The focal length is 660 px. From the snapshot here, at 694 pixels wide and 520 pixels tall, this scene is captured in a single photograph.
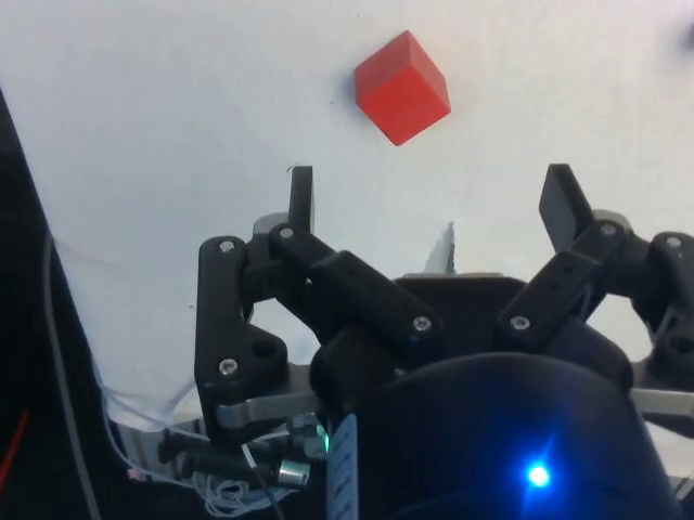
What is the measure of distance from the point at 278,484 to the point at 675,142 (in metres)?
0.627

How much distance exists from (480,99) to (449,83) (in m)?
0.029

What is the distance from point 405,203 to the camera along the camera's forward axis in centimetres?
59.4

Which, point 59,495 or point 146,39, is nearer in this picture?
point 146,39

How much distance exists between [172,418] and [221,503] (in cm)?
16.0

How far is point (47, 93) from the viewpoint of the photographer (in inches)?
20.70

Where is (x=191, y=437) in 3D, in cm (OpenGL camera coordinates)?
(-20.6, -21.6, -86.4)

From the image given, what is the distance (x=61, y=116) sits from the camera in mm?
541

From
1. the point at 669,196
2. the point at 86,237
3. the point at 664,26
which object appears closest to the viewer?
the point at 664,26

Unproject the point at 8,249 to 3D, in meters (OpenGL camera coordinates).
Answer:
(-0.540, 0.035, -1.054)

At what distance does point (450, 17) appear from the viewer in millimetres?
474

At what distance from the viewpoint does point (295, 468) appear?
872mm

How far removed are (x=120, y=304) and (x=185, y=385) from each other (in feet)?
0.486

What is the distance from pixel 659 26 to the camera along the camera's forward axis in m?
0.476

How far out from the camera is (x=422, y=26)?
479 millimetres

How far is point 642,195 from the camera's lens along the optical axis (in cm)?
58.4

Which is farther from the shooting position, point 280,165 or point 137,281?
point 137,281

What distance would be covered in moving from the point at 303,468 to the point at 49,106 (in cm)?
55.1

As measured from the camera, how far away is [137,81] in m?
0.516

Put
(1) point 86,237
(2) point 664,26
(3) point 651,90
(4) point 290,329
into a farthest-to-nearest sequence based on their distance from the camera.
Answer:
(4) point 290,329
(1) point 86,237
(3) point 651,90
(2) point 664,26

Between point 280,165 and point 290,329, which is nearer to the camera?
point 280,165

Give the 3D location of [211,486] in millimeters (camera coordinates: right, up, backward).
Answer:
(-186, -293, -901)

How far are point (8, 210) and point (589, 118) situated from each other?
0.966 meters
